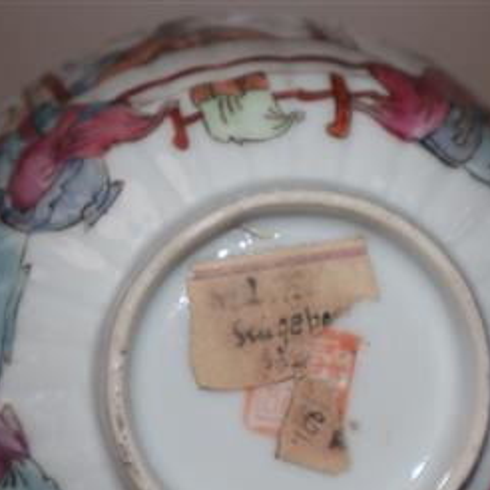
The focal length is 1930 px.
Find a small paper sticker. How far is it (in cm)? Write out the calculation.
Location: (271, 309)
Edges: (190, 355), (365, 255)
Apparent size = sqrt((365 - 190)^2 + (355 - 255)^2) = 202 px
Physical size ≈ 3.1 cm
Depth = focal length * physical size / apparent size = 1930 * 3.1 / 202 = 29.6 cm
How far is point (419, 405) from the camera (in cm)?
29.9
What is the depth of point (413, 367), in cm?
29.9
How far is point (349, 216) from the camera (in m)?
0.295
